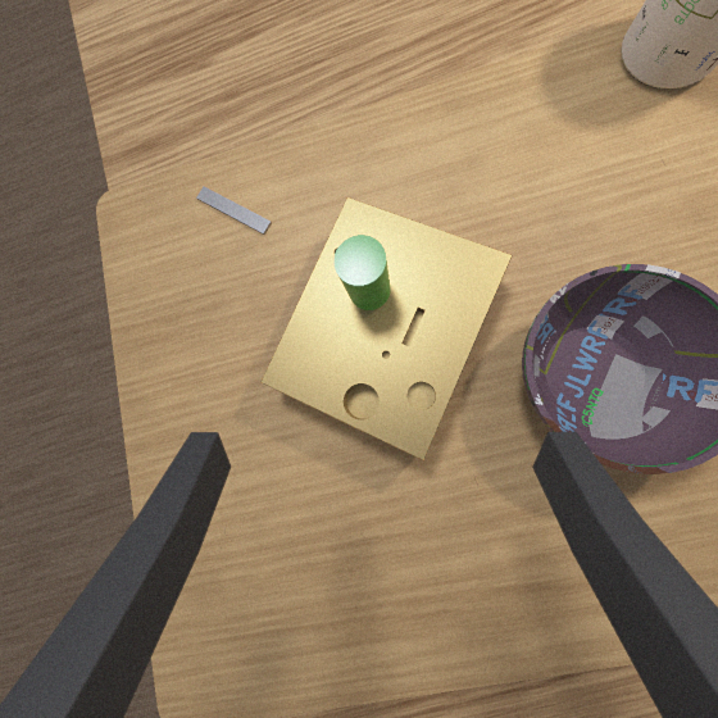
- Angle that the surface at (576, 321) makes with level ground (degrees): 46
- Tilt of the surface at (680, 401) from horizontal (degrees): 55
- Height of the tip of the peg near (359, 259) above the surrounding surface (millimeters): 48
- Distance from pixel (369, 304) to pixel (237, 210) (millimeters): 158
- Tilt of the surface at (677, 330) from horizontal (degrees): 58
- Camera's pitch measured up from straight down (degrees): 11
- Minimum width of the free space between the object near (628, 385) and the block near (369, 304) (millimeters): 26
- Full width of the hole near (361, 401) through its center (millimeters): 23
